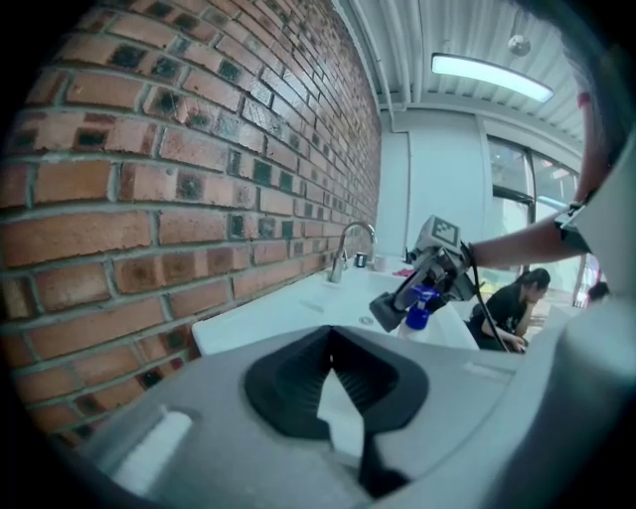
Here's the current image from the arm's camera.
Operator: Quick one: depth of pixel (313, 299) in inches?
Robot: Approx. 17.5 in.
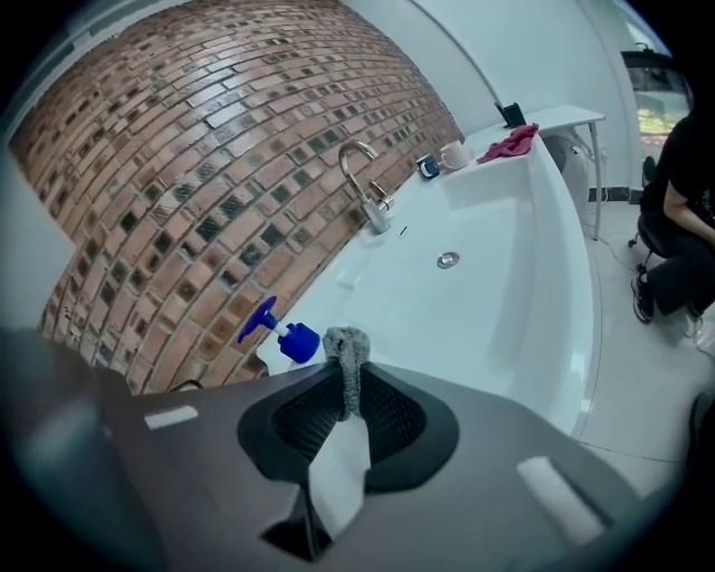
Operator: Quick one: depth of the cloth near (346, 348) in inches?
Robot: Approx. 4.1 in.
